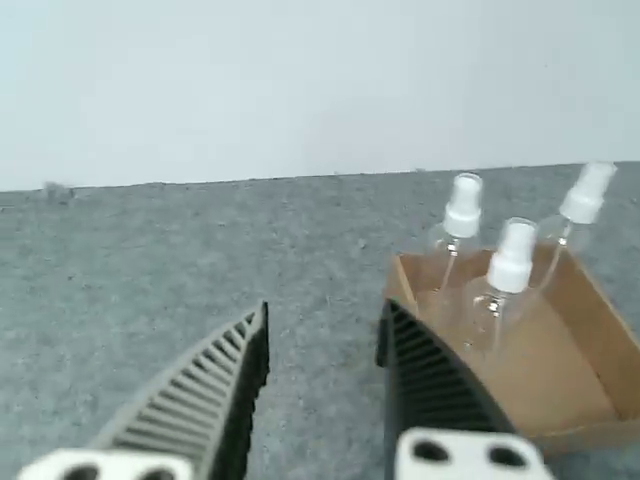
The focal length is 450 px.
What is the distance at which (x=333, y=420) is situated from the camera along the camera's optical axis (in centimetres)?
32.3

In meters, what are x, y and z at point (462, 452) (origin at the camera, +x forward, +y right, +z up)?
(0.075, 0.024, -0.035)

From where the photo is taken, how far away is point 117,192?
477 millimetres

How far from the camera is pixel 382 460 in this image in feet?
1.004

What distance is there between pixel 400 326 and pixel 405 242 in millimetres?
335

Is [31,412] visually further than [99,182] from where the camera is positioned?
No

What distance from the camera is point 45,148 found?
44.5cm

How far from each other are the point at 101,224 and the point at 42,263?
0.063 m

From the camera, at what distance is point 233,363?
93mm

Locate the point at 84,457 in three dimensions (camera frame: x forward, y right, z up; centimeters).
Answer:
(7.1, -3.7, -3.4)

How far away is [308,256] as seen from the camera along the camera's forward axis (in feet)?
1.409

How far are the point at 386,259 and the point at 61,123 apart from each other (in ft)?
1.098

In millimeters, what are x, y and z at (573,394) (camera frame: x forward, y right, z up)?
(346, 195, -117)

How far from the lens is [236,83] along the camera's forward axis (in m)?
0.428

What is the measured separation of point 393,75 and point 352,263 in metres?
0.190

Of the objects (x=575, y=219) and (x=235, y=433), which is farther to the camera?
(x=575, y=219)

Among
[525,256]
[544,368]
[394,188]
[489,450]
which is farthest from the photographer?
[394,188]

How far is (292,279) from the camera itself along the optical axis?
1.343 ft

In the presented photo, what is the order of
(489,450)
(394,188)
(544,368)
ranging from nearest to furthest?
(489,450) < (544,368) < (394,188)

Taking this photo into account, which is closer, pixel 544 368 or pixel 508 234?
pixel 508 234

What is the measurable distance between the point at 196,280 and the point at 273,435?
15.4 cm

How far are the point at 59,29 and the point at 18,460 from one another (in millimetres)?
330

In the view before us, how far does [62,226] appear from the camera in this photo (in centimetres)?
44.0
